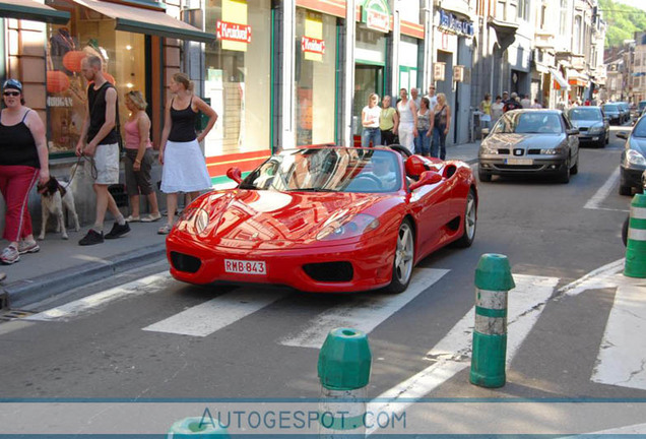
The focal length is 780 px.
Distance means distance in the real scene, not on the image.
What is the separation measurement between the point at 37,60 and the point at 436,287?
597 cm

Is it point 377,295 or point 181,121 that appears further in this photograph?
point 181,121

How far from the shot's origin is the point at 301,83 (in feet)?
58.2

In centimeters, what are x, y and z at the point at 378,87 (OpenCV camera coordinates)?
(159, -378, 2242)

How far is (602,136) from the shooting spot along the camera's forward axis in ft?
92.5

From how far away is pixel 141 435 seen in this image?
3963 millimetres

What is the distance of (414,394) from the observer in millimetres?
4531

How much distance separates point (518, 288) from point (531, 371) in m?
2.39

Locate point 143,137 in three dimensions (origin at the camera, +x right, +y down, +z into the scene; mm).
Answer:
(-2382, -1086, 10367)

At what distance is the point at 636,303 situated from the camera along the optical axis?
6781 millimetres

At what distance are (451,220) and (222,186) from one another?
245 inches

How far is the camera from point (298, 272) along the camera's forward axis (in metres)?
6.26

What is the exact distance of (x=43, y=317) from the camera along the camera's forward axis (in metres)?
6.35

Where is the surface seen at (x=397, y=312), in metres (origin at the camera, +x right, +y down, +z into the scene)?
(0.61, 0.76, 6.38)

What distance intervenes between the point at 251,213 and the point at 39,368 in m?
2.44

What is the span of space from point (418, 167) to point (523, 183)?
30.0ft

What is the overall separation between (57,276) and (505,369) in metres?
4.48

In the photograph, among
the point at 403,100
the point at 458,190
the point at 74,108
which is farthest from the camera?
the point at 403,100

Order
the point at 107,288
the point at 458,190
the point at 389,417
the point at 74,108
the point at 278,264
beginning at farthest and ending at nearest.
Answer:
the point at 74,108 > the point at 458,190 > the point at 107,288 > the point at 278,264 > the point at 389,417

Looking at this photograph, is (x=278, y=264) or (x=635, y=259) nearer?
(x=278, y=264)

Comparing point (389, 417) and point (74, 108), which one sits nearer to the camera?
point (389, 417)

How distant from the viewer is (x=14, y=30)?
959 cm

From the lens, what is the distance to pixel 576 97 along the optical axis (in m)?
69.2
